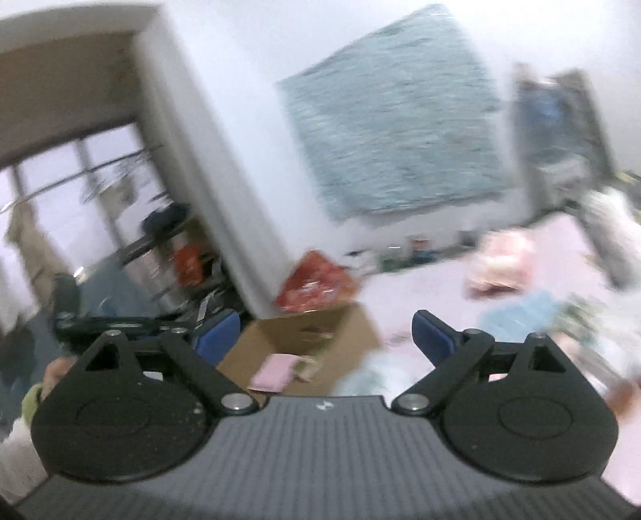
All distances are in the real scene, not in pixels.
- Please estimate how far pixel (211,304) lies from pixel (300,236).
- That's roughly 2.9 ft.
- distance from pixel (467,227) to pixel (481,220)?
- About 0.4 ft apart.
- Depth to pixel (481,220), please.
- It's 5.8 ft away.
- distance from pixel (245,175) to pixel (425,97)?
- I'd say 3.9 ft.
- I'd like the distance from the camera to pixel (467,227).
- 6.0 ft.
